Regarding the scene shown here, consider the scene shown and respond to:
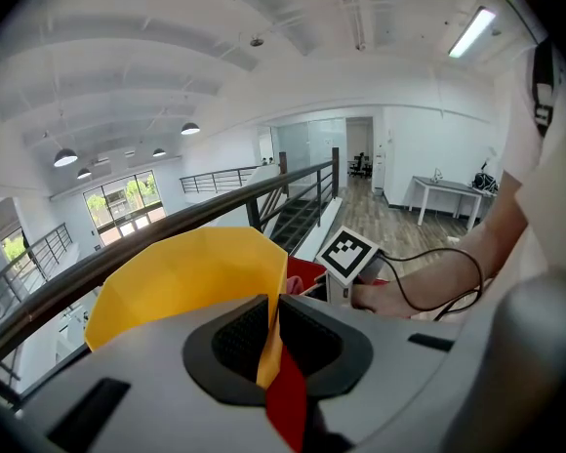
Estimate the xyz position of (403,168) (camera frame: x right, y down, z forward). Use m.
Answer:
(2.779, -1.308, 2.752)

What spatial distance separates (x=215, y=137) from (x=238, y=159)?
45.77 inches

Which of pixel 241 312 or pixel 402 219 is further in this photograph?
pixel 402 219

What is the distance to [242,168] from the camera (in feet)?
14.159

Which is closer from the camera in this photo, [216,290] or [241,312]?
[241,312]

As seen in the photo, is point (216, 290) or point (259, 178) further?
point (259, 178)

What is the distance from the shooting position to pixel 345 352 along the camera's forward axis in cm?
4.5

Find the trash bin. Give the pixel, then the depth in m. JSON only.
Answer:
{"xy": [187, 276], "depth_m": 0.192}

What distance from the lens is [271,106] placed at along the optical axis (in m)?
3.049

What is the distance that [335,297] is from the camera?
6.96 inches

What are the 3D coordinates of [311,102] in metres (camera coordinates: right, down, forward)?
(0.705, -2.841, 2.751)

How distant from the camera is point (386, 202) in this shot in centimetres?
342.0

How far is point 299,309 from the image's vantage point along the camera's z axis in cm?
8.3

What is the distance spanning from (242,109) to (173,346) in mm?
4639

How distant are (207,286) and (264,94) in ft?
14.030

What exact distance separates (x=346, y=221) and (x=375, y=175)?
7.896 feet

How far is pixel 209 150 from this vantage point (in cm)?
436.8

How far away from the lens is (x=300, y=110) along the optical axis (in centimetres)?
295.9
